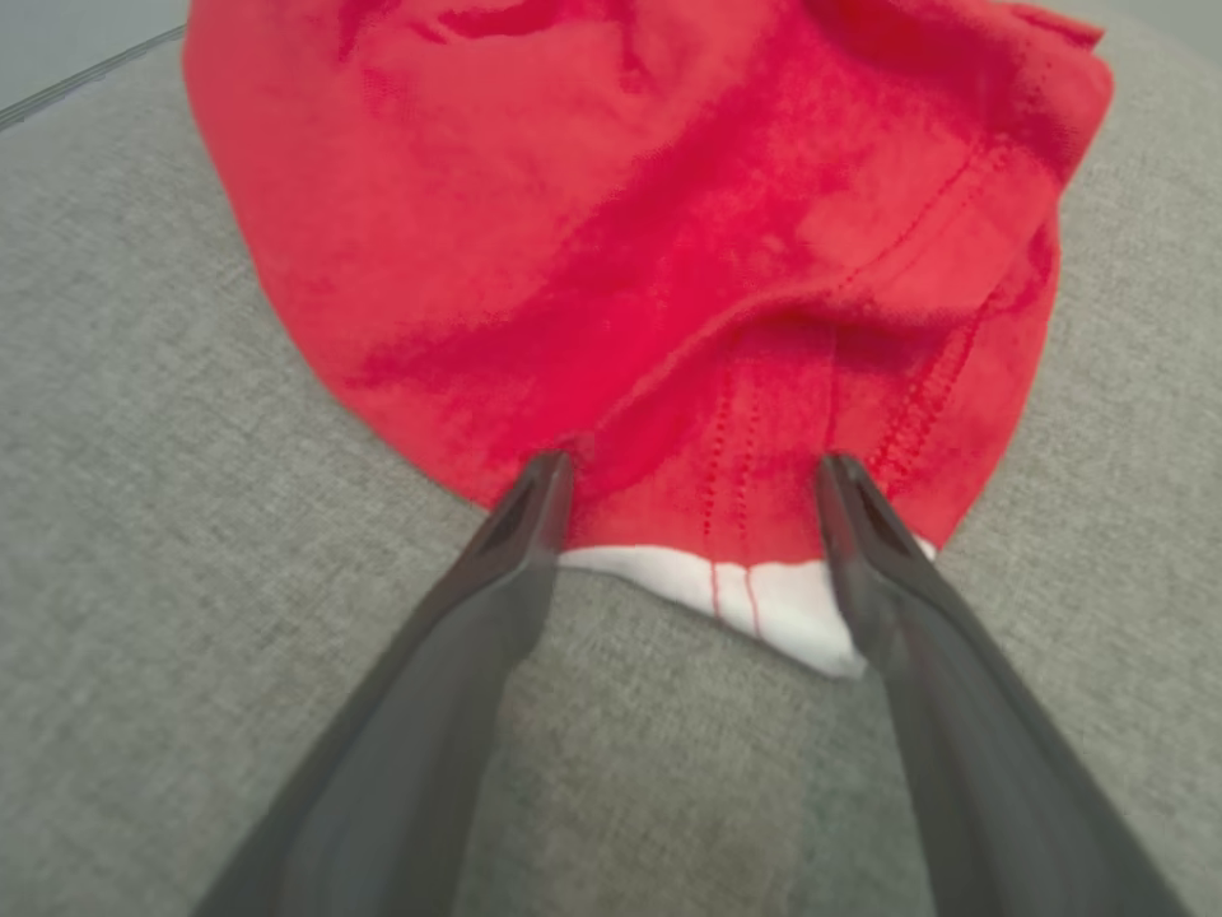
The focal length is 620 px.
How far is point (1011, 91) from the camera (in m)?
0.110
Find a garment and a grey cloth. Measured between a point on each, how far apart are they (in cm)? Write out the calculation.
Garment: at (651, 231), depth: about 10.3 cm
Grey cloth: at (158, 545), depth: about 8.6 cm
Gap across the image: about 8.5 cm
Depth gap = 10.3 - 8.6 = 1.7 cm
Straight-line distance = sqrt(gap across the image^2 + depth gap^2) = sqrt(8.5^2 + 1.7^2) = 8.7 cm
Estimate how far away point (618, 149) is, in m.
0.101
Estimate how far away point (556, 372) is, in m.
0.099
